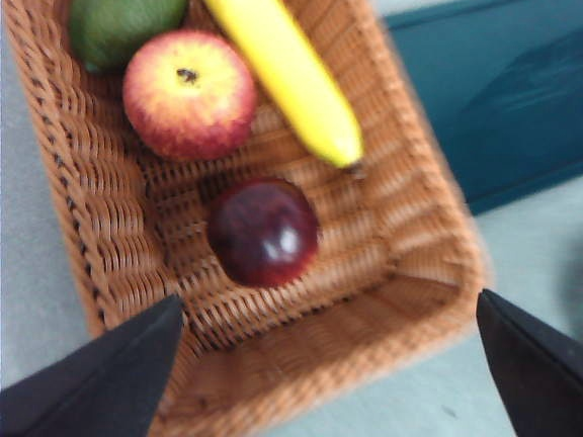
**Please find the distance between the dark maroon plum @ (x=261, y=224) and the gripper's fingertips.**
11.2 cm

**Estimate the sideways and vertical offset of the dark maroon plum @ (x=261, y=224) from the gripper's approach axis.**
3.6 cm left and 2.3 cm down

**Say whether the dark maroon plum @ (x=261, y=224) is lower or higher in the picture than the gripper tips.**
higher

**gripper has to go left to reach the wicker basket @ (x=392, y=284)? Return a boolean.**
false

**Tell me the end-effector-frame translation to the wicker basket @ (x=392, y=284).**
3.6 cm right, 8.0 cm down and 14.1 cm forward

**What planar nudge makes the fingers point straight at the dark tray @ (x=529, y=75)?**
15.6 cm right and 3.2 cm up

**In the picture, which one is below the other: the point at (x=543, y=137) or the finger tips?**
the finger tips

